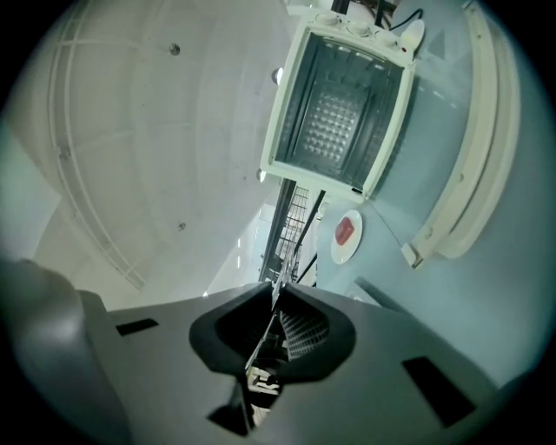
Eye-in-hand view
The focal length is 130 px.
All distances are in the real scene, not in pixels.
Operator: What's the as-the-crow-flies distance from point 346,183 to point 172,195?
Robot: About 3.37 metres.
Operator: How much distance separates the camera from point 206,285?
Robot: I'd say 2.77 metres.
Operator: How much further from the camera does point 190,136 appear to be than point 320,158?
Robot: Roughly 1.84 metres.
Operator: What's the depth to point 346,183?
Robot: Its depth is about 0.26 metres.
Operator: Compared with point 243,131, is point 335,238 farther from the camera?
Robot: no
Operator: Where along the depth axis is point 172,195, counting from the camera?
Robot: 2.43 metres, roughly.
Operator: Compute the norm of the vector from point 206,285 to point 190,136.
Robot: Just about 3.48 metres.
